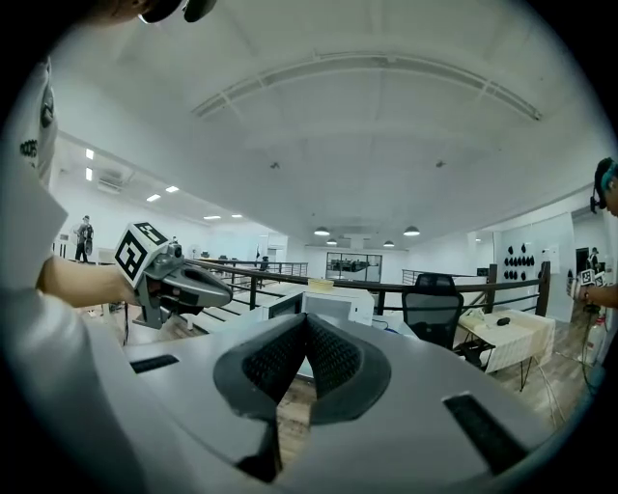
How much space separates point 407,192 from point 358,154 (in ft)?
6.17

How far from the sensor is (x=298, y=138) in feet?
8.07

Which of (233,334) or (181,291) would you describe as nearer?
(233,334)

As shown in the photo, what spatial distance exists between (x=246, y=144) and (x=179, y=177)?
1.46 meters

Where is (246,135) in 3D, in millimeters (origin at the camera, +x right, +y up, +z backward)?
(-1209, 2095, -2328)

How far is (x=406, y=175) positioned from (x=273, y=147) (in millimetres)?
3068

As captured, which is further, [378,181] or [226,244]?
[226,244]

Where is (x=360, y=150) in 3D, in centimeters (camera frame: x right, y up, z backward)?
(104.0, 189.1, -257.2)

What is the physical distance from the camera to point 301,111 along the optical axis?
1893 millimetres

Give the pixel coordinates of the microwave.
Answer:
(328, 310)

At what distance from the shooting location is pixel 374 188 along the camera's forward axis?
3627mm

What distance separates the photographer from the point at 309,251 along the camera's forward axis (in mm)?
7683

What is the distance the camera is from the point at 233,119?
1.93 m

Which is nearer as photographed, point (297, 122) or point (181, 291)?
point (181, 291)

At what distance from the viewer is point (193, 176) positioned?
2.09 metres

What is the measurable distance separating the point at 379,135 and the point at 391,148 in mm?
411

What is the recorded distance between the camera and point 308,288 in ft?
3.15

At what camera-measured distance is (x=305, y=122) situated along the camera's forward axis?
2097 mm
